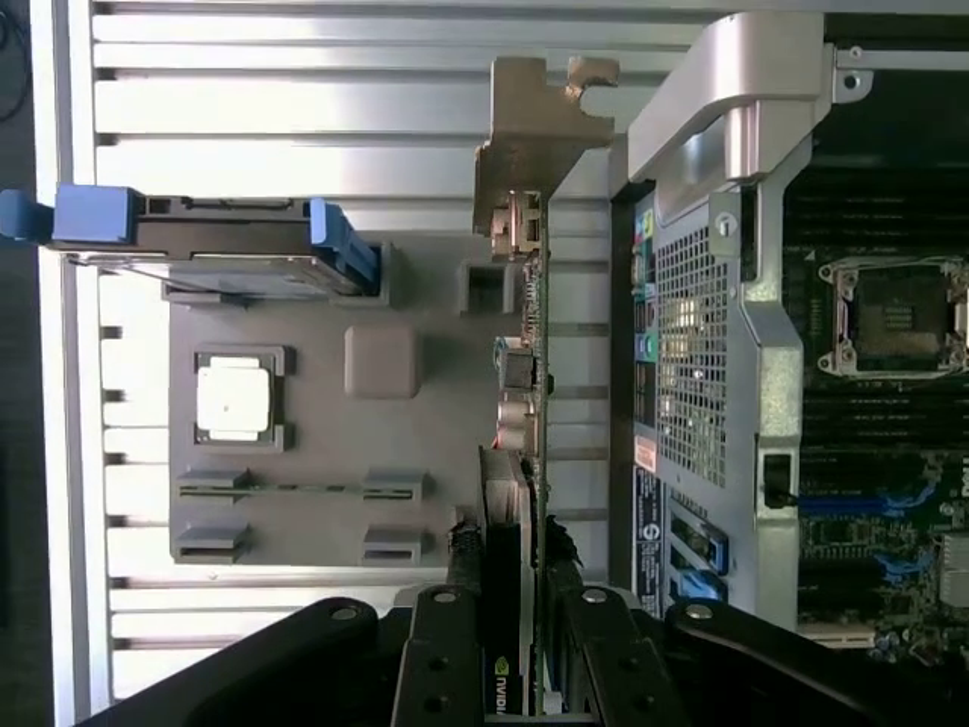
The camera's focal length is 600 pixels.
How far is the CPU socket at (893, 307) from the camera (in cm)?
37.3
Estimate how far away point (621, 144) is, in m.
0.340
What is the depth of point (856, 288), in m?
0.363
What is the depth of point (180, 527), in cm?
37.0
